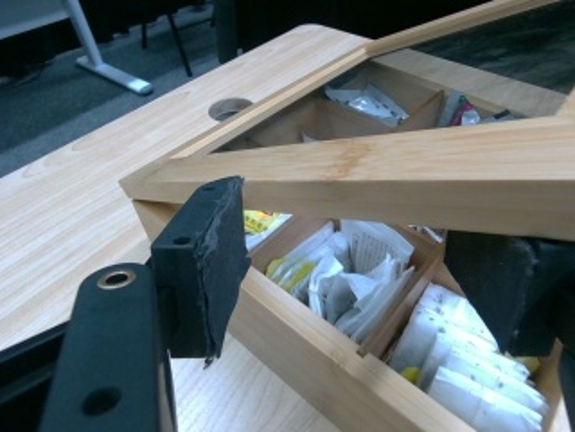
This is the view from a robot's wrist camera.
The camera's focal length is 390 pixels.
Does the spot at pixel <78, 159> sit beyond the 29 centimeters mark from the camera?
1) Yes
2) No

1)

Need depth of the spot at pixel <135, 18> from the camera.
1) 458.9 centimeters
2) 214.2 centimeters

2)

What's the distance from my viewpoint to the spot at pixel <308, 184>?
1) 19.1 centimeters
2) 10.8 centimeters
3) 34.0 centimeters
4) 60.3 centimeters

2)

Work out how far the spot at pixel <421, 188> is from the camera's viewpoint.
1) 5.6 centimeters
2) 8.2 centimeters

2)

